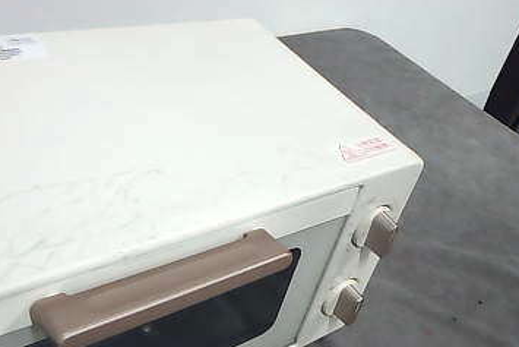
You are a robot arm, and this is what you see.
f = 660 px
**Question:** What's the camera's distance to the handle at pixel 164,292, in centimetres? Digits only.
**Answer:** 32.0

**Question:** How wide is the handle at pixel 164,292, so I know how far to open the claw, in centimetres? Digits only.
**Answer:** 2.5

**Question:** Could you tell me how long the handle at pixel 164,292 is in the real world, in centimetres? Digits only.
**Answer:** 13.4

